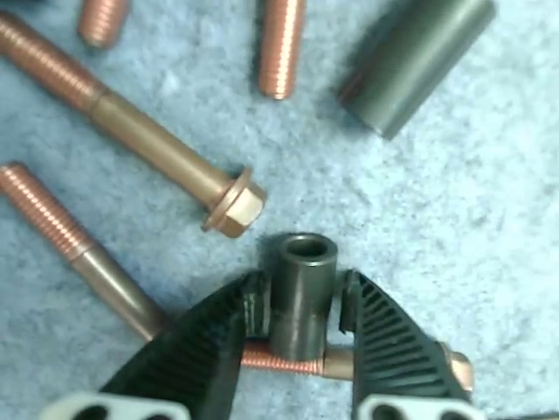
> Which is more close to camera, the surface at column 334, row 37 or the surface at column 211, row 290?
surface at column 334, row 37
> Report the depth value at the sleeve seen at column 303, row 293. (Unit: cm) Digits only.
10.3
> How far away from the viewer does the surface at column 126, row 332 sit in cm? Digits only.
12.7
